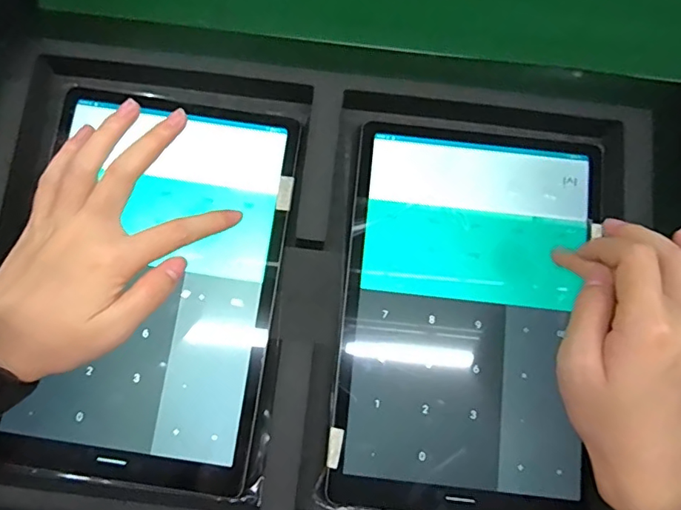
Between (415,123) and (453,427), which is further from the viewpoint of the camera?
(415,123)

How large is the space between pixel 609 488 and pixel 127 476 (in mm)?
271

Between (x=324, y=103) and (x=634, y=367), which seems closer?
(x=634, y=367)

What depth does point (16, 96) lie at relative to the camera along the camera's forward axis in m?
0.328

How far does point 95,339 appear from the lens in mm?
255

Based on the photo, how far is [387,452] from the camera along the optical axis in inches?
12.41

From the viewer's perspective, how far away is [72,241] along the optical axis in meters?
0.265

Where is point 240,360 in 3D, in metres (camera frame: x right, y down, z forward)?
(-0.066, 0.069, 0.322)

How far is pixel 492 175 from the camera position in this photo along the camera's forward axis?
0.362 meters

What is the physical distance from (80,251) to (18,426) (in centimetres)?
13.0

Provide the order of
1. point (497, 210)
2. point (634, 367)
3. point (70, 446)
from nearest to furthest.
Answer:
point (634, 367), point (70, 446), point (497, 210)

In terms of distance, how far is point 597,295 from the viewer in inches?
10.64

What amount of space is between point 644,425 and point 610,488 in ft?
0.124

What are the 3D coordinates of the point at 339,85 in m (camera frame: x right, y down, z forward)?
(-0.002, -0.113, 0.352)

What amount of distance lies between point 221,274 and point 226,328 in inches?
1.40

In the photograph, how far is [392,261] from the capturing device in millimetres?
342

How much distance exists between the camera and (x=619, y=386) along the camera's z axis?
250mm

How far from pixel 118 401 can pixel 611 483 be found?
28.1cm

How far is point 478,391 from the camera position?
328mm

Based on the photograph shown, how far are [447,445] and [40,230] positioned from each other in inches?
10.73

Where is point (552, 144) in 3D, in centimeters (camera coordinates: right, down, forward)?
(14.5, -7.5, 37.3)

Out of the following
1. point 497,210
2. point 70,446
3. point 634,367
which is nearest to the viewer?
point 634,367

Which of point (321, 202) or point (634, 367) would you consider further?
point (321, 202)
